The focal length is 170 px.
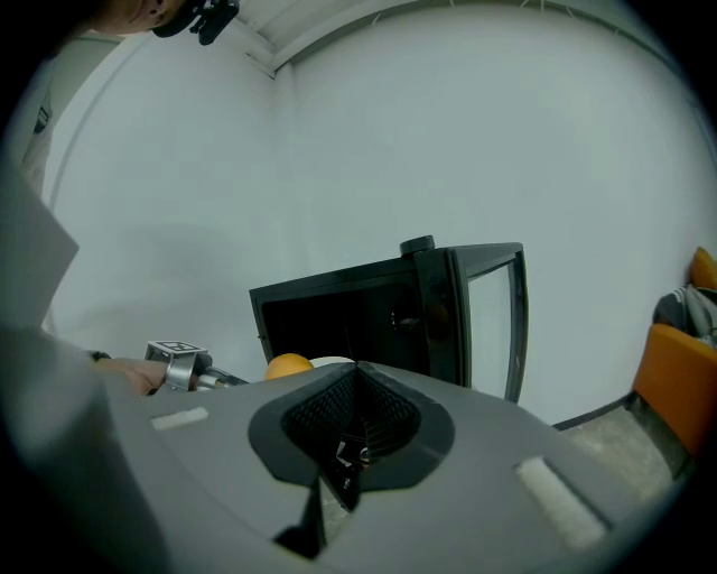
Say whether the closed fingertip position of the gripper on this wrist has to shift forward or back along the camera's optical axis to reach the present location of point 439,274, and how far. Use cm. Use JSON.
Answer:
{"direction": "forward", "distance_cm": 3.7}

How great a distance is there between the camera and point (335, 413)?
8.2 centimetres

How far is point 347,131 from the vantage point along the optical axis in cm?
61.5

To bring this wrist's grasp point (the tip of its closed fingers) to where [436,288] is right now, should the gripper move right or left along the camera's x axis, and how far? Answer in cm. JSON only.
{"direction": "right", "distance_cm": 7.8}

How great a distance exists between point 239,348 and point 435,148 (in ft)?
3.439

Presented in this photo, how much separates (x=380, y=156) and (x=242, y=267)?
0.716 metres

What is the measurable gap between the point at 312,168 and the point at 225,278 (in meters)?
0.631

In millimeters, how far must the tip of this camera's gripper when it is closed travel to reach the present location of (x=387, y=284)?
130

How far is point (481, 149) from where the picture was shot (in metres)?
0.409

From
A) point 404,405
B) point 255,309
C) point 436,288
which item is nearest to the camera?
point 404,405

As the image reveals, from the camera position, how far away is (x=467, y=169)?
1.463 feet

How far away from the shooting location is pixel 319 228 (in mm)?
718

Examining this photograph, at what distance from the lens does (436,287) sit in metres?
0.148

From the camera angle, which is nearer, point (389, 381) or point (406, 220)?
point (389, 381)

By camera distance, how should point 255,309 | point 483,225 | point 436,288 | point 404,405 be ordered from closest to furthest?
point 404,405, point 436,288, point 255,309, point 483,225

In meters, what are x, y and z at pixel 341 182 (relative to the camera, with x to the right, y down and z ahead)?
(-0.076, -0.444, 0.654)

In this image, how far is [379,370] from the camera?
9.4cm

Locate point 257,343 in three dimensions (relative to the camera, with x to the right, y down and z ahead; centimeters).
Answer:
(-42.2, 23.8, 62.1)

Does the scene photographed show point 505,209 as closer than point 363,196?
Yes

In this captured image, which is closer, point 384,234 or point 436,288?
point 436,288

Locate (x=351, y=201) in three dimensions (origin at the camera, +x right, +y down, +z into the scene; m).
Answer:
(-0.032, -0.345, 0.644)

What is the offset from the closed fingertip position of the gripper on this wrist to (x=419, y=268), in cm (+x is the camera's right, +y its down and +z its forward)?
(6.6, -7.0, 5.2)

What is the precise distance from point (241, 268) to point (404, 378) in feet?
2.438

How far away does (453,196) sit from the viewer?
483 mm

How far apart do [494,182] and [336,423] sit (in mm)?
701

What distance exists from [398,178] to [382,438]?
69.2 cm

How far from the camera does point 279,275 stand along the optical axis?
76.4 centimetres
